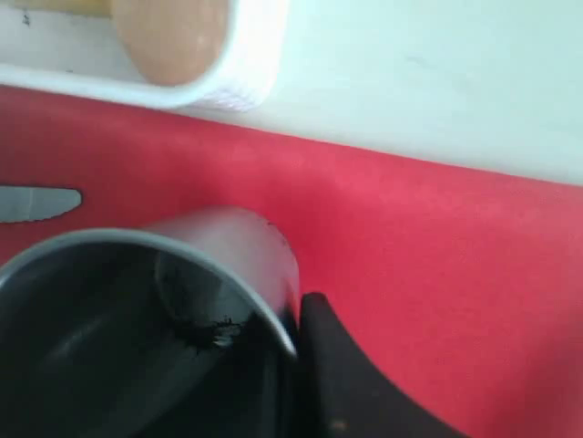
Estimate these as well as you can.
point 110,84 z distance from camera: 105 mm.
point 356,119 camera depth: 188 mm.
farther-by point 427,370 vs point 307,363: 97 mm.
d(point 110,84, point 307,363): 76 mm.
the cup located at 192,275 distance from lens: 169 mm.
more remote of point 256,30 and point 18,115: Point 18,115.
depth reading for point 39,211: 203 mm.
